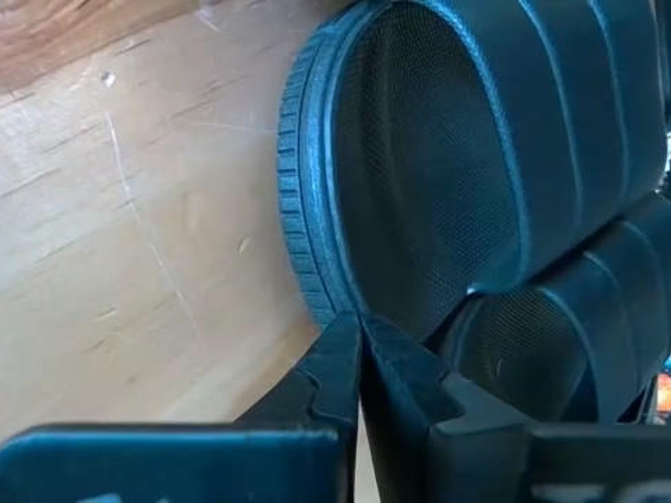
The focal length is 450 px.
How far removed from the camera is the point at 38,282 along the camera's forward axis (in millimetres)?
85

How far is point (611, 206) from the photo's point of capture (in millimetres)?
164

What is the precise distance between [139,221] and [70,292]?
0.020 m

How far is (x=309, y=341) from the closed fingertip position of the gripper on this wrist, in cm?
3.2

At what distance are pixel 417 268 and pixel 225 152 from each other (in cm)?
6.3

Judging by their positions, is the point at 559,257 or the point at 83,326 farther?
the point at 559,257

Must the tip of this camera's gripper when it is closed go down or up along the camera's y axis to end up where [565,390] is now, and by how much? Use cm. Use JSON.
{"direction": "down", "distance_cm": 3.0}

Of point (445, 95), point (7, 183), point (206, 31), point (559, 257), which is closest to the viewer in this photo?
point (7, 183)

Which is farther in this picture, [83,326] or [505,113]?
[505,113]

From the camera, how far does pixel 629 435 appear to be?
1.43 inches

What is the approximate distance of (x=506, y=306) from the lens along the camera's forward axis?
152mm

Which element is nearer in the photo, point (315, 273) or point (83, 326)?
point (83, 326)

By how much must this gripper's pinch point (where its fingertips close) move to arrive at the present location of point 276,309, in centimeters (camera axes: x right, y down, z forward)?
(-2.4, -0.4, 1.8)

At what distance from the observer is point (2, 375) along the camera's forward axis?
0.266 ft

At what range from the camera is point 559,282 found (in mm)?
155

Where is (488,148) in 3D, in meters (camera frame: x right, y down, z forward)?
(0.045, -0.030, 0.134)

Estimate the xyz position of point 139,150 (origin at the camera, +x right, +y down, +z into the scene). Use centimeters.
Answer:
(-4.4, -2.2, 9.9)

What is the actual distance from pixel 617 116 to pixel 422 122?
0.077 m

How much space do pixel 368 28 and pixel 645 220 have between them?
135mm

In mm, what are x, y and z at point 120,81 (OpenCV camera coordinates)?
(-46, -37, 96)

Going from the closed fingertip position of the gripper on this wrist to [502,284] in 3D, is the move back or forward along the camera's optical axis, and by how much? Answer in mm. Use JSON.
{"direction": "forward", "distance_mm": 35}

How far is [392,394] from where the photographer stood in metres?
0.075

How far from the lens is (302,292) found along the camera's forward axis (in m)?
0.127

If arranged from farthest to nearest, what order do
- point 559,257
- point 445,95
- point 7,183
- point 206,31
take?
point 559,257 → point 445,95 → point 206,31 → point 7,183

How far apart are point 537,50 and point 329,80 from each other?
0.208 feet

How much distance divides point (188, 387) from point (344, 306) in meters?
0.044

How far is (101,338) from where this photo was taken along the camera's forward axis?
94 millimetres
